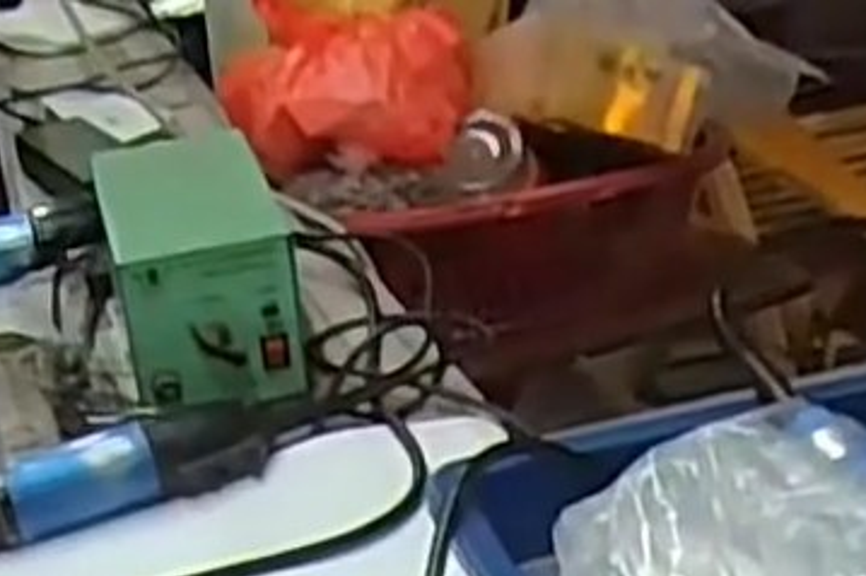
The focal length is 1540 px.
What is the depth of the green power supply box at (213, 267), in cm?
84.1
